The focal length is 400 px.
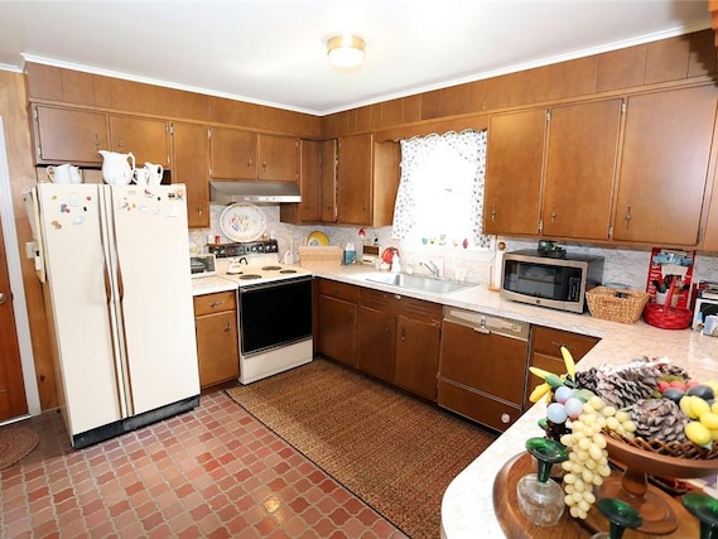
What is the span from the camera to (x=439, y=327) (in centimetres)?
290

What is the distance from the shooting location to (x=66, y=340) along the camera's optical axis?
238 centimetres

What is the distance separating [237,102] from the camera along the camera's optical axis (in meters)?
3.42

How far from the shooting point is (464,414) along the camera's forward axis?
2.85 metres

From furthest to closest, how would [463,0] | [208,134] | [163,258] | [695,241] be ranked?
[208,134] → [163,258] → [695,241] → [463,0]

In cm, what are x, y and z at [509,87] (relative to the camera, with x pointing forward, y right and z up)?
(271, 101, 122)

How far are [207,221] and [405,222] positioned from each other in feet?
5.81

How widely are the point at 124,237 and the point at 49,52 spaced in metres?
1.20

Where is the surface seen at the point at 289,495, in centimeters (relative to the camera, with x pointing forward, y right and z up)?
(217, -39, -125)

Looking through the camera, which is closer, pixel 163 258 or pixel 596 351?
pixel 596 351

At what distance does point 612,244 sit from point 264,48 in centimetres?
240

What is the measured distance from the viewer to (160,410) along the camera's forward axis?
112 inches

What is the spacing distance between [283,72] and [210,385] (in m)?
2.49

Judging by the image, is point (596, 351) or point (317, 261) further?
point (317, 261)

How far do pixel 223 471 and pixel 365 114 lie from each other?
302 cm

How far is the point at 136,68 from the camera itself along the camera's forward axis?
8.82ft

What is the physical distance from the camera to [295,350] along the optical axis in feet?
12.1

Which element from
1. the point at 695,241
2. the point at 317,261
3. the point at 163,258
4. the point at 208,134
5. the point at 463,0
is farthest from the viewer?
the point at 317,261

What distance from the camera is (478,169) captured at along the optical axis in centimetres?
320

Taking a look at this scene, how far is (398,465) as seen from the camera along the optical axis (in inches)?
95.9

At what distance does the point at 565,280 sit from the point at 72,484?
313 cm

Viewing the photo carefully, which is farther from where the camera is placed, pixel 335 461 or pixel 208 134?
pixel 208 134

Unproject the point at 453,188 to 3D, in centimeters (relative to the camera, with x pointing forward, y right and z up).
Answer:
(340, 80, 69)
